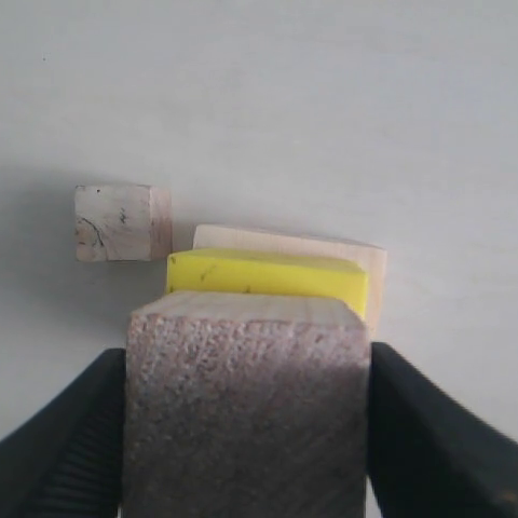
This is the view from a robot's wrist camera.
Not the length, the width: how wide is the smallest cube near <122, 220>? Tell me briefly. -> 5.2 cm
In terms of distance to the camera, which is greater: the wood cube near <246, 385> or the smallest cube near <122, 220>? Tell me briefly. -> The smallest cube, I'd say.
